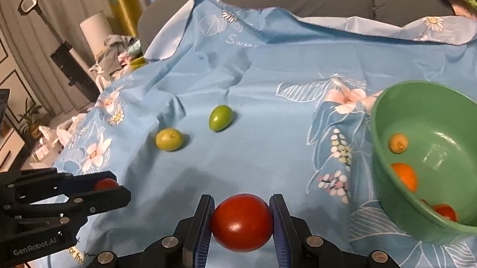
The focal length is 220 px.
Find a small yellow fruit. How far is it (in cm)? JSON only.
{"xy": [169, 138], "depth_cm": 31.7}
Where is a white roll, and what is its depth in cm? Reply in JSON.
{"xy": [96, 29], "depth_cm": 87.8}
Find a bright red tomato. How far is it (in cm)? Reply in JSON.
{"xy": [240, 223], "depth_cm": 9.7}
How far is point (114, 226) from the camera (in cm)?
23.1
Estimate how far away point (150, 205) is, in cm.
26.8
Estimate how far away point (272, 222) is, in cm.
10.4
